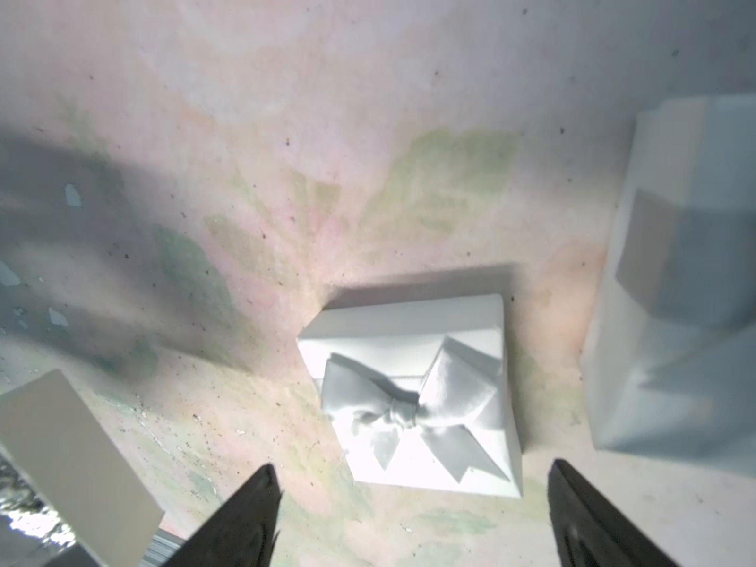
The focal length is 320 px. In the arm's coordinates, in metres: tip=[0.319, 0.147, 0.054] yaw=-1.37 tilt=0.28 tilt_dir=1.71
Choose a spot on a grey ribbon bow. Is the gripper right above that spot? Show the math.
Grey ribbon bow: pixel (459, 392)
Going straight down, the gripper lands at: (422, 424)
Error right in the image ~ 0.011 m
Error up in the image ~ 0.015 m
Image right, in the arm's axes = (cos(yaw), sin(yaw)) = (cos(-1.37), sin(-1.37)) = (0.199, -0.980)
Image up, in the arm's axes = (-sin(yaw), cos(yaw)) = (0.980, 0.199)
Move = error right * image right + error up * image up = 0.011 * (0.199, -0.980) + 0.015 * (0.980, 0.199) = (0.017, -0.008) m
New position = tip + move = (0.319, 0.147) + (0.017, -0.008) = (0.336, 0.139) m
Length of the move = sqrt(0.017**2 + (-0.008)**2) = 0.019 m
Lined up (within 0.02 m)? 0.019 < 0.02, so yes
